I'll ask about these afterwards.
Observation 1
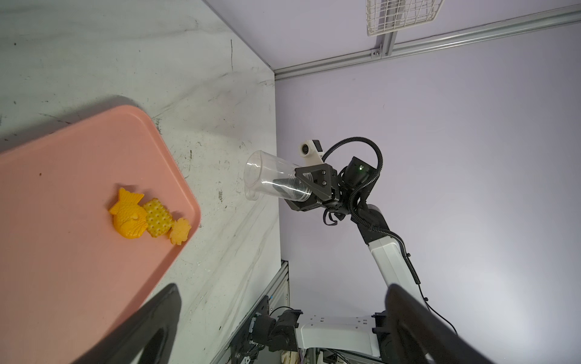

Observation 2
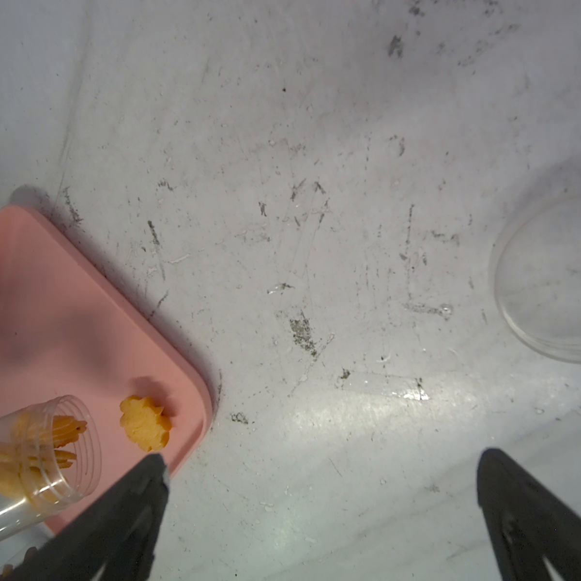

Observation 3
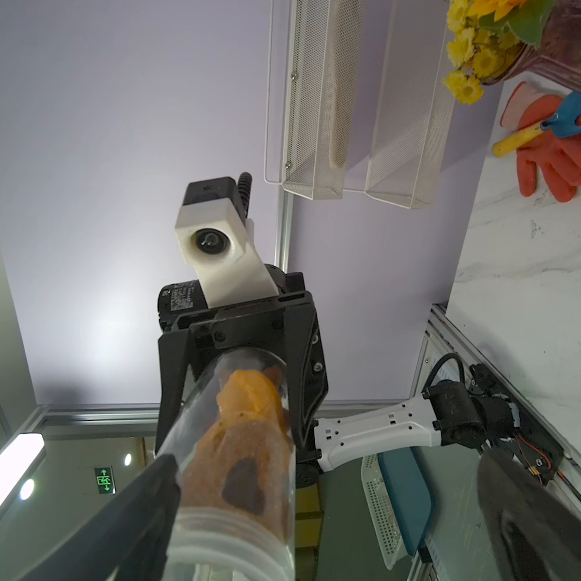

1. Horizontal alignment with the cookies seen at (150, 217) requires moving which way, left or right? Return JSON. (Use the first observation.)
{"estimate": "left"}
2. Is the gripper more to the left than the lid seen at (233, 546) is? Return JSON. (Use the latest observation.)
{"estimate": false}
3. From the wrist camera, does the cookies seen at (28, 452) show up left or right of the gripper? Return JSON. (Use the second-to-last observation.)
{"estimate": "left"}
